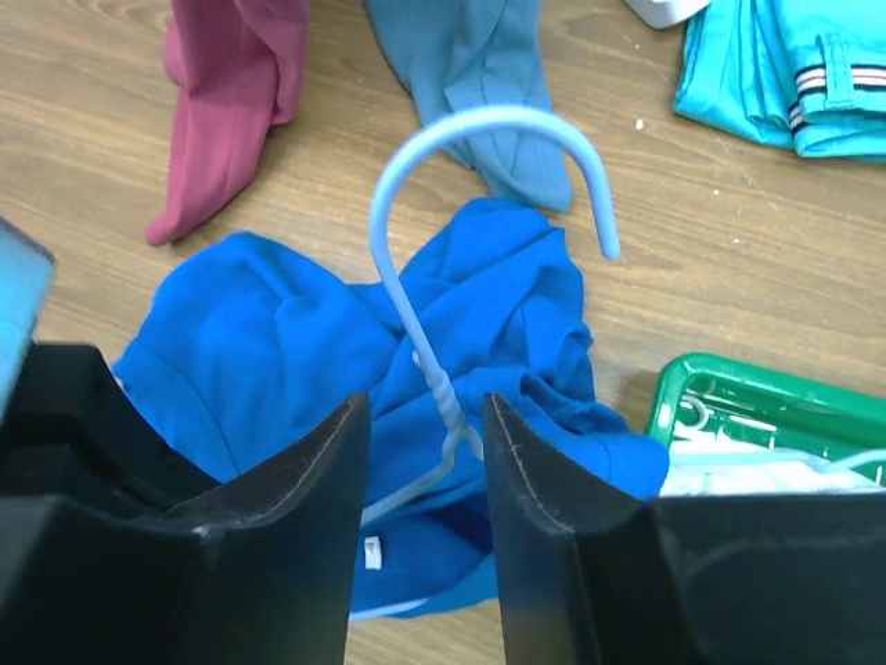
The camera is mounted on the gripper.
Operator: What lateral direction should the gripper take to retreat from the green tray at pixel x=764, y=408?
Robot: Left
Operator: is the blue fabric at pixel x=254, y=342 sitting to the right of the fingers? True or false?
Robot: False
